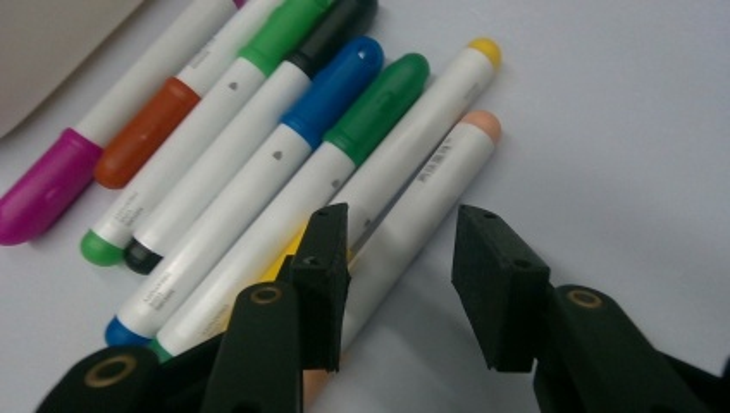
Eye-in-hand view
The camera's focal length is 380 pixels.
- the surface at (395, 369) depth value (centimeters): 12
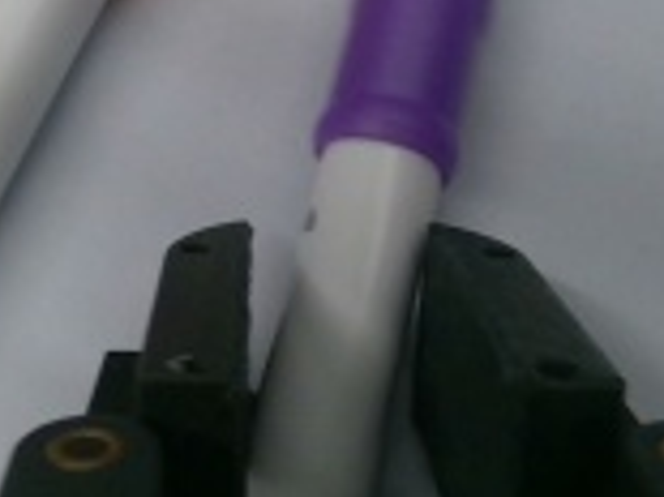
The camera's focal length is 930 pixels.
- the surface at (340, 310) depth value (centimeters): 9
